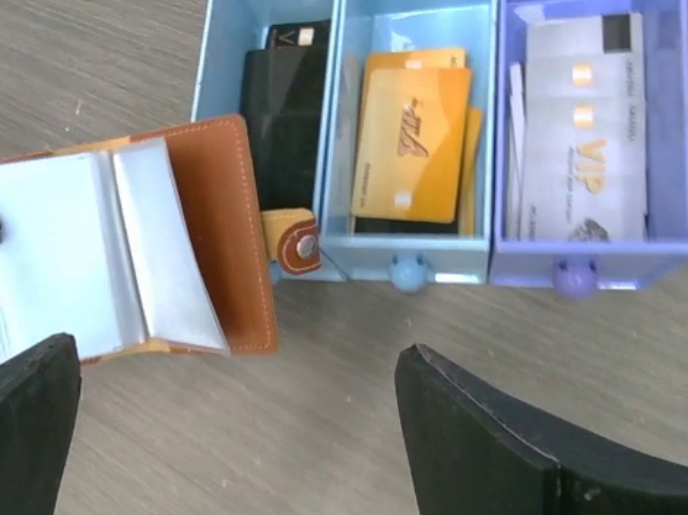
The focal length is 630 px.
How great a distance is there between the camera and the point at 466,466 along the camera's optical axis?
10.6 centimetres

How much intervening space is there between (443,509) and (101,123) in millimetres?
382

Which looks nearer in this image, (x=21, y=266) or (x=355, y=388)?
(x=21, y=266)

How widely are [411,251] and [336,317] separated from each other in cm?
8.1

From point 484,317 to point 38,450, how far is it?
26.6 cm

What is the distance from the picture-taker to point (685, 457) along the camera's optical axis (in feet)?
1.026

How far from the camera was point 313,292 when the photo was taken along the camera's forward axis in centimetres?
36.4

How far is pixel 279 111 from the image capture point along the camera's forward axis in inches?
14.37

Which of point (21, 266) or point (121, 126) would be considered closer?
point (21, 266)

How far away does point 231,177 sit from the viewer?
0.845 ft

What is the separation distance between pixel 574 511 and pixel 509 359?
27.0cm

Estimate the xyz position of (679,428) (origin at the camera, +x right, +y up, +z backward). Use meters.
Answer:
(0.155, -0.080, -0.316)

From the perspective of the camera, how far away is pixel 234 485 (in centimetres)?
34.5

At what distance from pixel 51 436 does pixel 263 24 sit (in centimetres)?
32.4

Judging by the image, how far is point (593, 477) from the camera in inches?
2.92

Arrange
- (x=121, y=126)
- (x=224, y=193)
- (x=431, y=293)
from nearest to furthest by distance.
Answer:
(x=224, y=193), (x=431, y=293), (x=121, y=126)

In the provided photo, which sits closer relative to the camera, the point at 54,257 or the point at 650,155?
the point at 54,257

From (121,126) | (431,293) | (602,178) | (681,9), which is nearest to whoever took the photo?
(681,9)

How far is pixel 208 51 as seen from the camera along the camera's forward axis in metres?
0.335

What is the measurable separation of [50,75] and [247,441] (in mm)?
300

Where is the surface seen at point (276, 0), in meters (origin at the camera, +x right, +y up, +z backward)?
(-0.041, 0.150, -0.373)

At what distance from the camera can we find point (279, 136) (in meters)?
0.360

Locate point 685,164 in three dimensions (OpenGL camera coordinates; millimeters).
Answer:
(136, 37, -280)
